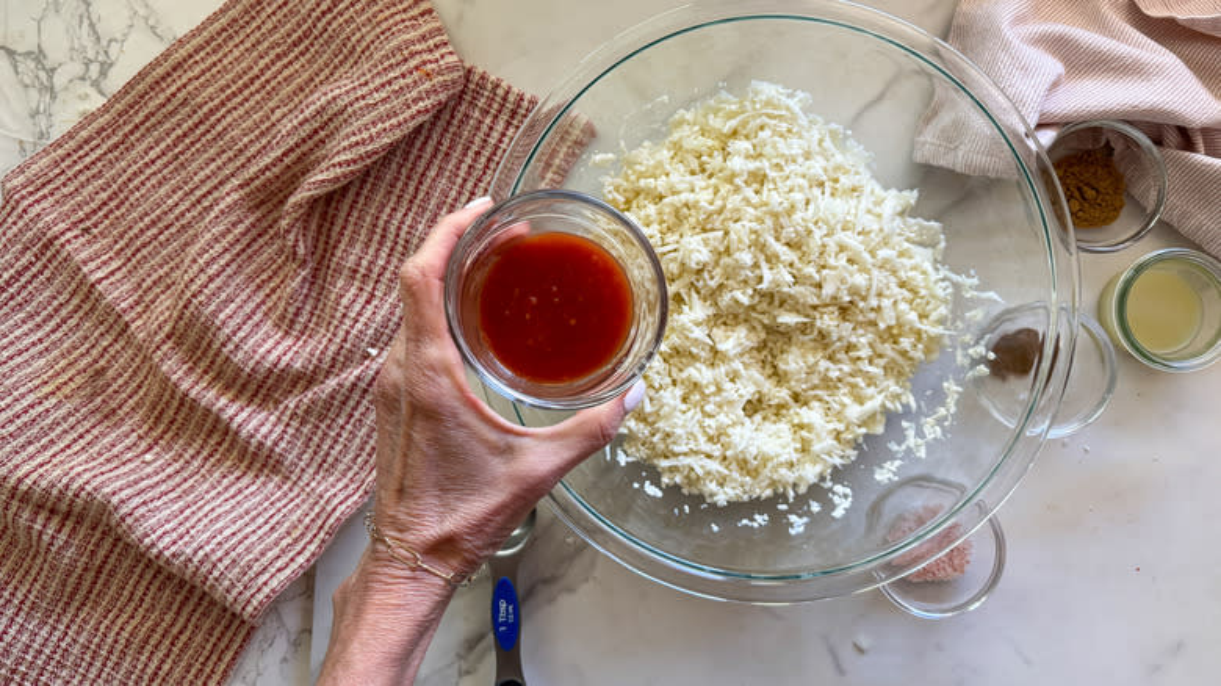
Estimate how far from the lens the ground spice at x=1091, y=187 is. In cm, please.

57.0

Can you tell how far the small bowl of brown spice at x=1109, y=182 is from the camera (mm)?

570

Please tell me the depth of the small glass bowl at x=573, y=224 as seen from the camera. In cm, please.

50.9

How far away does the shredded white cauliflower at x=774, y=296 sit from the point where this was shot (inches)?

20.5

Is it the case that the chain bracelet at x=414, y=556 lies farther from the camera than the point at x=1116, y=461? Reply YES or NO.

NO.

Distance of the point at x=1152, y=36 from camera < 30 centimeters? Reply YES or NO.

NO.

